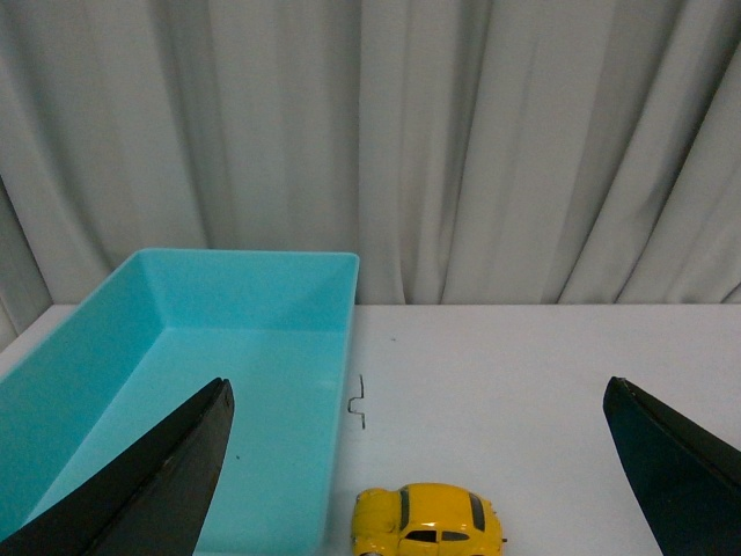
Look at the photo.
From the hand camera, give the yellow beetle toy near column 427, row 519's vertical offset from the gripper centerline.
21.7 cm down
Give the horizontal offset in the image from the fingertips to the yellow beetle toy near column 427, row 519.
2.9 cm right
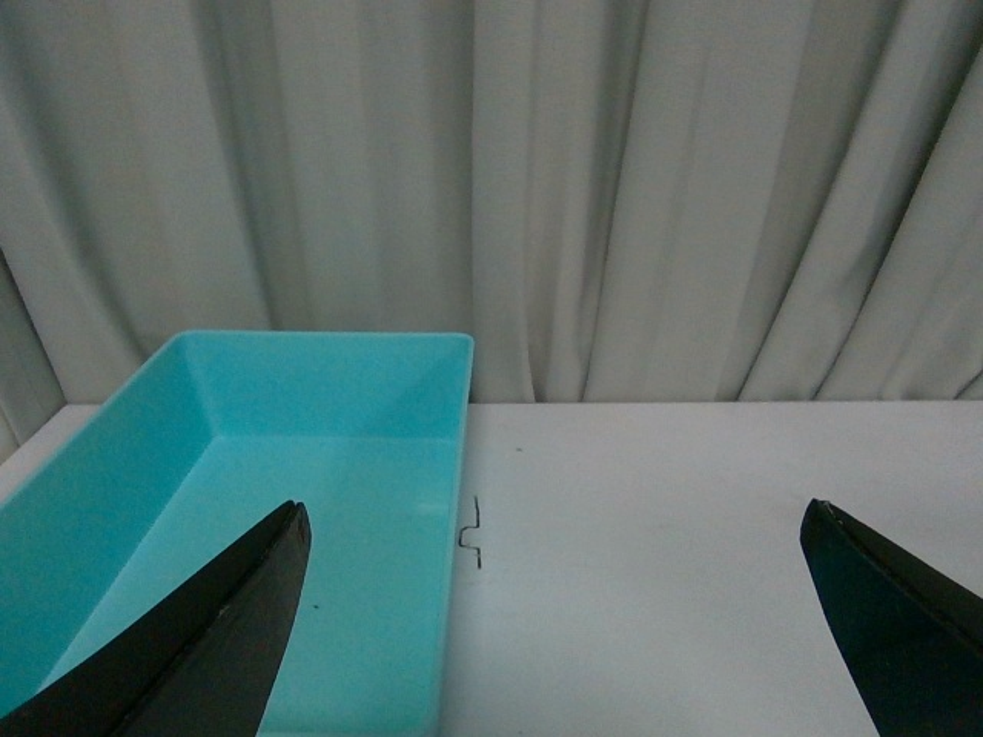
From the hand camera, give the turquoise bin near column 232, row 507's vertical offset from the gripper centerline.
25.1 cm down
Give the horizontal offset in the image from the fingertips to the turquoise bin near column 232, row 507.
20.6 cm left
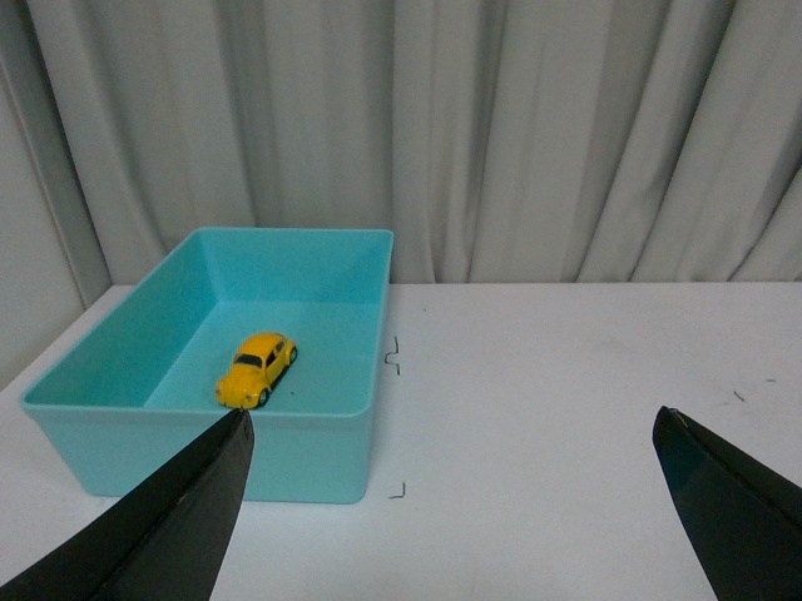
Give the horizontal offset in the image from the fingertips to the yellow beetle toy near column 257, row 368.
13.7 cm left
